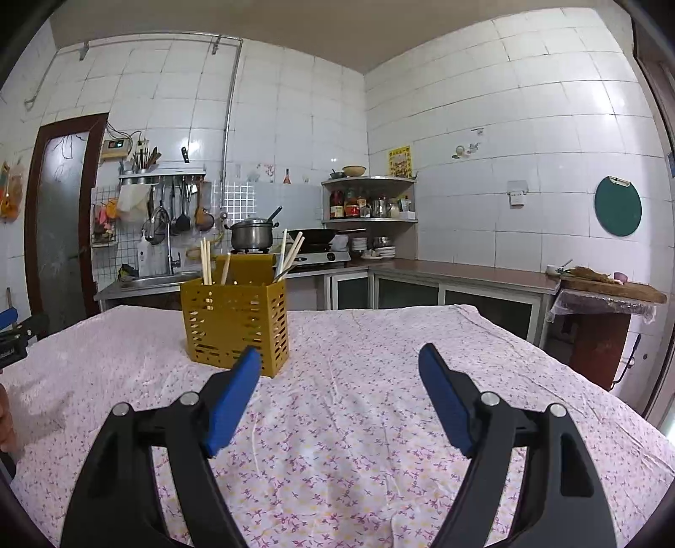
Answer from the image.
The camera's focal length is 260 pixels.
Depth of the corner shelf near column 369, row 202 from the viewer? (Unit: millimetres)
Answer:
2072mm
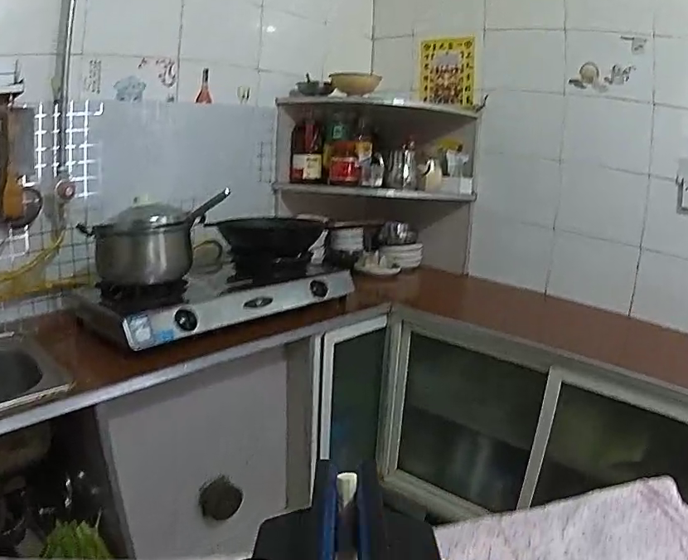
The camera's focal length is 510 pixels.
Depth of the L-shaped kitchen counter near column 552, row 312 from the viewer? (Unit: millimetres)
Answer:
1551mm
